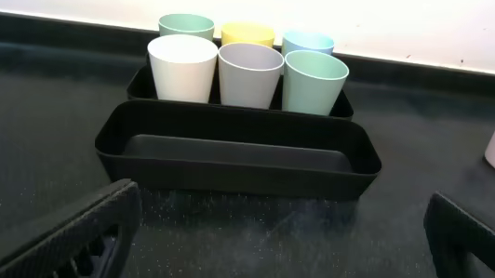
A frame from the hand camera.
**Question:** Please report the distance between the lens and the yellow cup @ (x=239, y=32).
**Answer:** 18.4 inches

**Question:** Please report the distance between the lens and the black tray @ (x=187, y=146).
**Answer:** 13.4 inches

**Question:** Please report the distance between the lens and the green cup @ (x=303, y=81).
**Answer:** 14.1 inches

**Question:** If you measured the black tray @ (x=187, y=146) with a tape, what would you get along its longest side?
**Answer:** 11.1 inches

